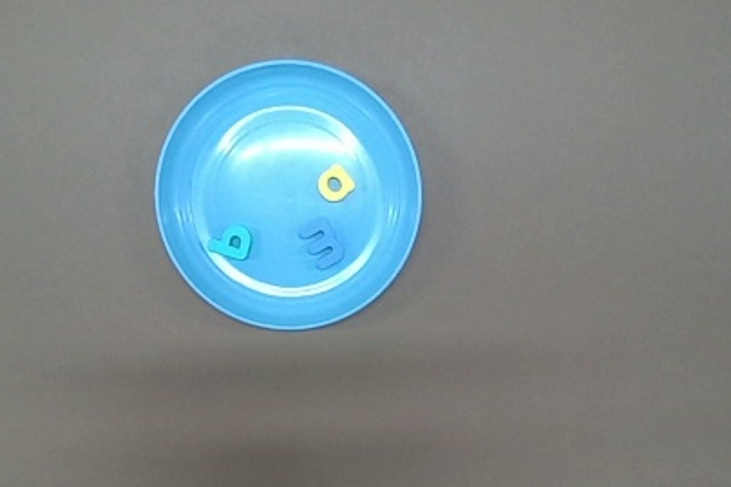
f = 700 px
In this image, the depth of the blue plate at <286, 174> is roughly 53.7cm.
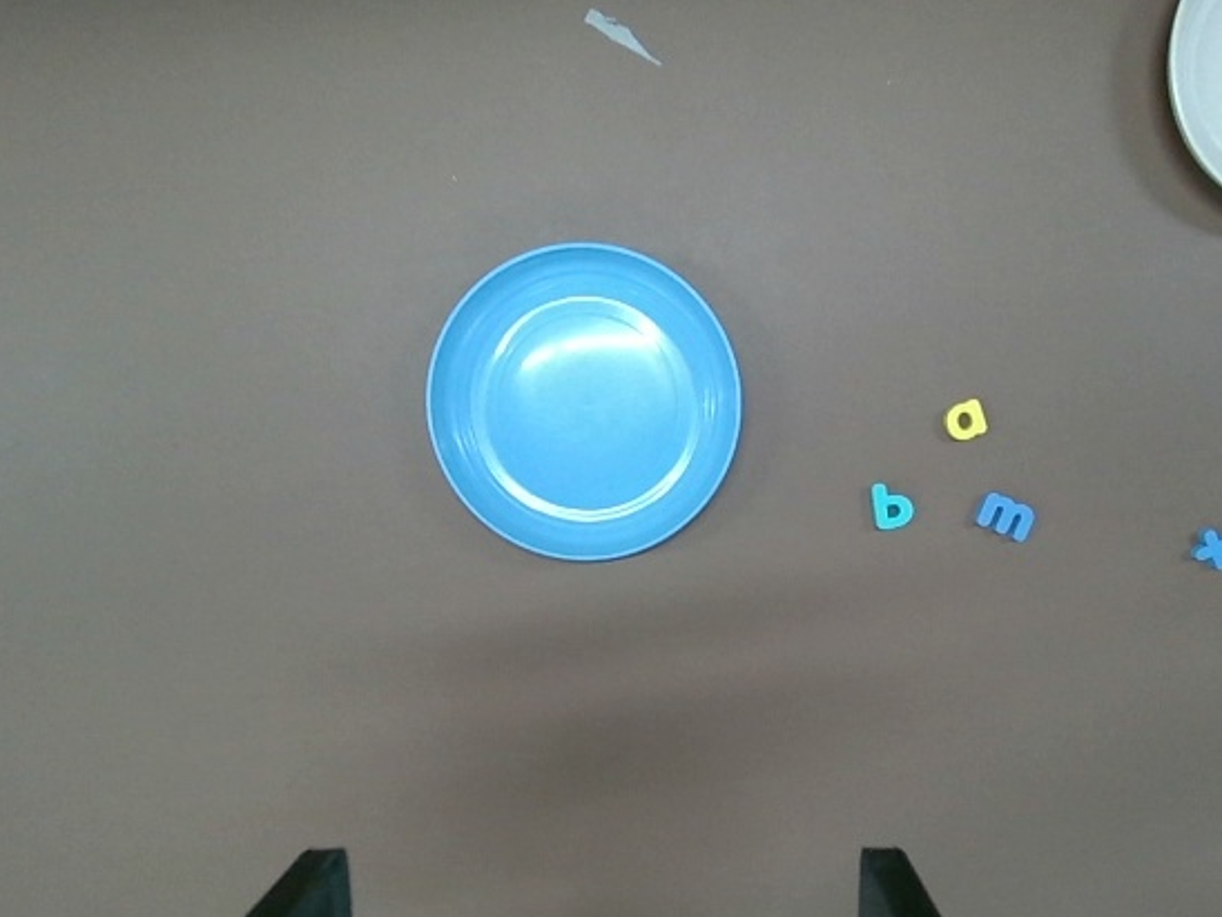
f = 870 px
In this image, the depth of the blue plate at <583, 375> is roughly 56.1cm.
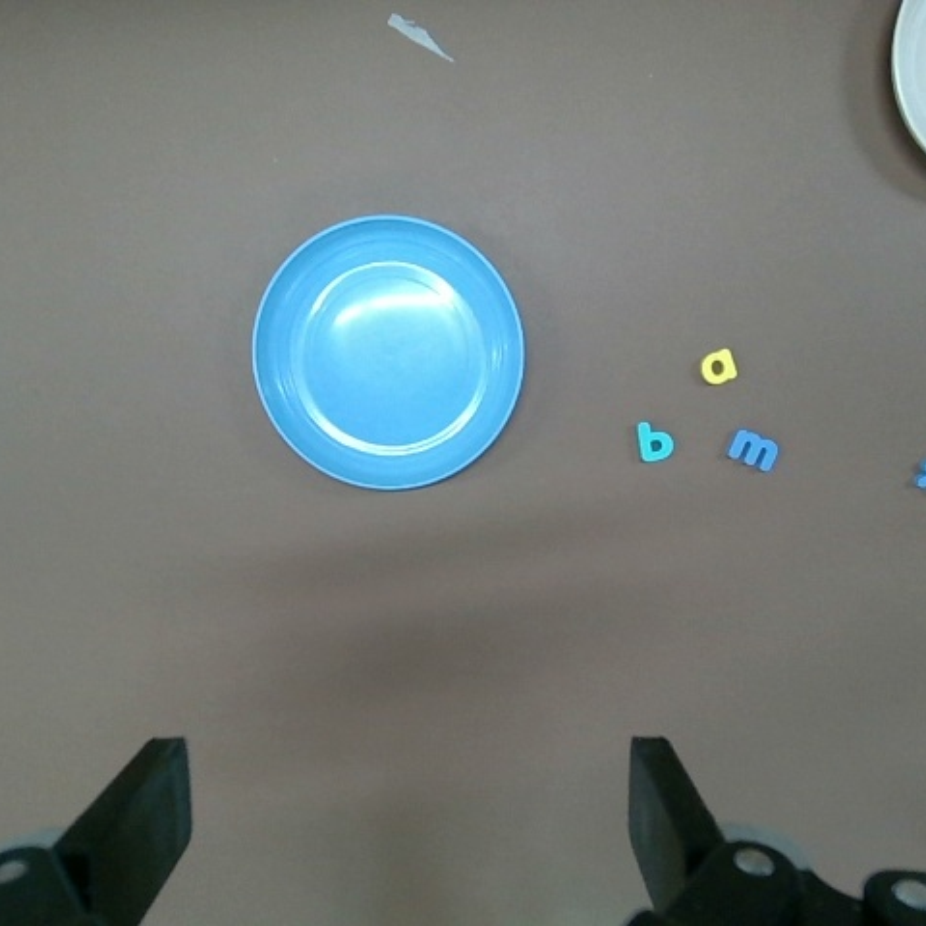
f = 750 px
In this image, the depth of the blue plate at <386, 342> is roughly 56.2cm.
